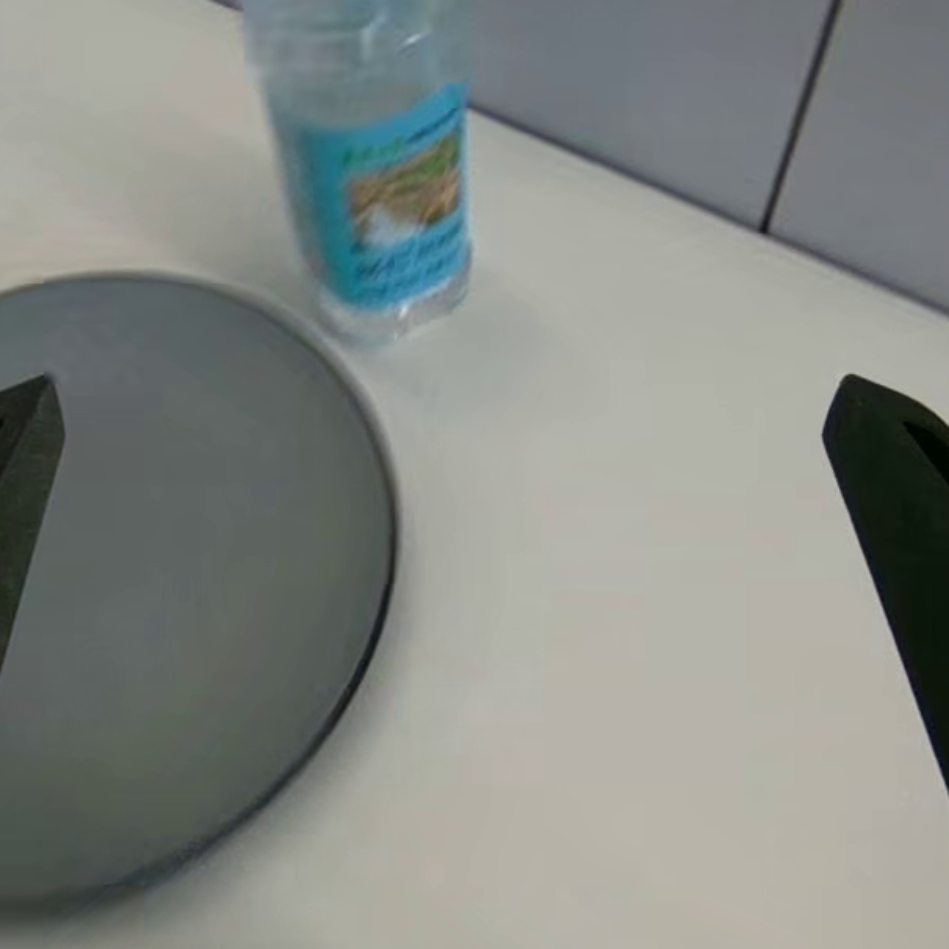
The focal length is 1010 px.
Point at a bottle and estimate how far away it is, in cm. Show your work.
Pixel: (354, 13)
Opposite edges: (270, 122), (466, 88)
Span in pixels = √((466 − 270)² + (122 − 88)²) = 199 px
Actual span ≈ 6.0 cm
Depth = focal length × actual span ÷ span in pixels = 1010 × 6.0 ÷ 199 = 30.5 cm
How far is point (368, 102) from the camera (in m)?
0.292
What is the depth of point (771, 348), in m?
0.365
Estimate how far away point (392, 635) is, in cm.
31.9
